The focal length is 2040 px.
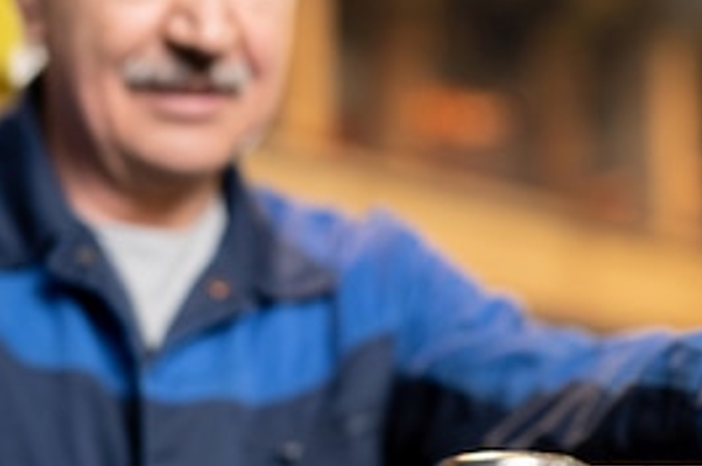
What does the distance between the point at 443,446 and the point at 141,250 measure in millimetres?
300

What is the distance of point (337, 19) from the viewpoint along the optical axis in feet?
18.8

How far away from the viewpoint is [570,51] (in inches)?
228

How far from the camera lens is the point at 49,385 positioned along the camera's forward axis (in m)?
1.57

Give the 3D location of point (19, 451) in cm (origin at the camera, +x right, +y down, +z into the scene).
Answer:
(-25, 17, 155)

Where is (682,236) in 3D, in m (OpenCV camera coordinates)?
(0.87, 0.01, 5.31)

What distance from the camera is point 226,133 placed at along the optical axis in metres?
1.65

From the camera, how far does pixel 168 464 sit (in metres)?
1.55

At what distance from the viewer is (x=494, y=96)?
5.85 metres

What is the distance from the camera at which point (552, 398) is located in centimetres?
158

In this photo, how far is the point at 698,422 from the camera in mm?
1398

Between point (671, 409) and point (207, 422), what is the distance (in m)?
0.37

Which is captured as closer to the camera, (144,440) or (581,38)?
(144,440)

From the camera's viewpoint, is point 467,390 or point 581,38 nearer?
point 467,390

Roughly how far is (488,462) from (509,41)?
4984mm

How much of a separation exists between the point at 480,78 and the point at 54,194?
4293 millimetres

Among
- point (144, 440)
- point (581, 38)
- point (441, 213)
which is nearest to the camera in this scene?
point (144, 440)

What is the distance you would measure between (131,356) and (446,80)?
13.9ft

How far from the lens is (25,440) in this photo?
1.55 metres

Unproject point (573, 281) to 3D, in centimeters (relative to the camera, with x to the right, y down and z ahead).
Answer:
(55, 12, 502)

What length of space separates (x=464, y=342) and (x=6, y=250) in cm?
39

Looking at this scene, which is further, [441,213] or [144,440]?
[441,213]

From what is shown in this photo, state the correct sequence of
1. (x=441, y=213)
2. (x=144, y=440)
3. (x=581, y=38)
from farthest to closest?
(x=581, y=38), (x=441, y=213), (x=144, y=440)
